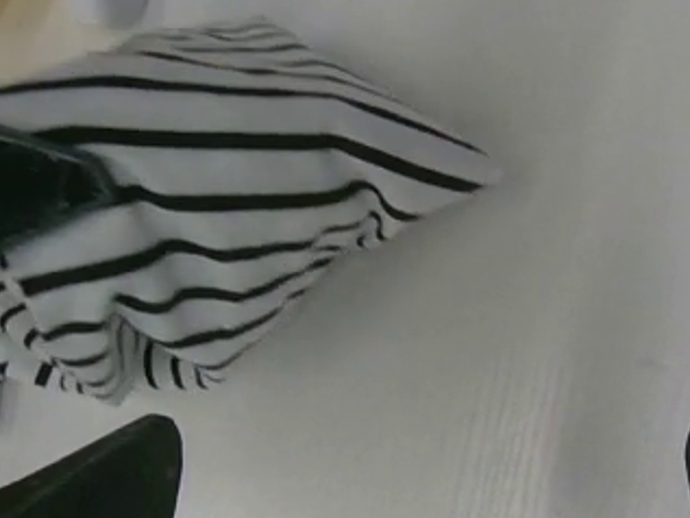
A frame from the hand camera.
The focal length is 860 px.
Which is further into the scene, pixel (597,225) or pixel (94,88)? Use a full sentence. When pixel (597,225) and pixel (94,88) are compared by camera distance, the farther is pixel (597,225).
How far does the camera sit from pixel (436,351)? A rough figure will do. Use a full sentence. The range from the camera to pixel (436,351) is 14 inches.
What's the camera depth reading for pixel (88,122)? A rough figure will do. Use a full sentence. The z-distance from the camera to pixel (88,122) is 10 inches.
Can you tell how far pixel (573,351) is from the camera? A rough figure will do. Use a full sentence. The range from the camera to pixel (573,351) is 14 inches.
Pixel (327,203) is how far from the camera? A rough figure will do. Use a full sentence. From the viewpoint of this photo, pixel (327,203) is 12 inches away.
